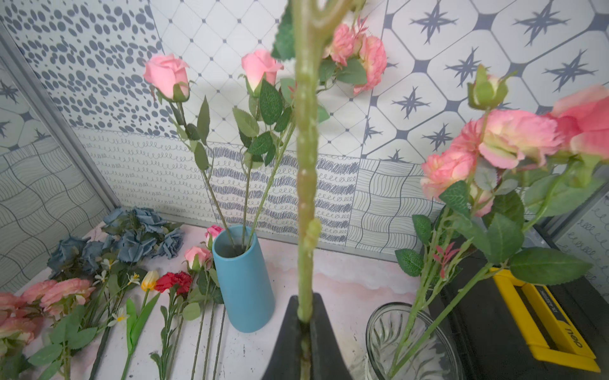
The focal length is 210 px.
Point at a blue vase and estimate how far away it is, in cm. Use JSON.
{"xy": [244, 280], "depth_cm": 34.9}
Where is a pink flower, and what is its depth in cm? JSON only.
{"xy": [373, 54], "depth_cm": 28.7}
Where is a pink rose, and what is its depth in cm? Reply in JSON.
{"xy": [166, 67], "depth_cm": 28.8}
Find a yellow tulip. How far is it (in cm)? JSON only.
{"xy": [149, 281], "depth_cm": 49.3}
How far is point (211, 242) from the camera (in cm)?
51.6
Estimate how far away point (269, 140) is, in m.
0.30
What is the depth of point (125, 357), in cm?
41.1
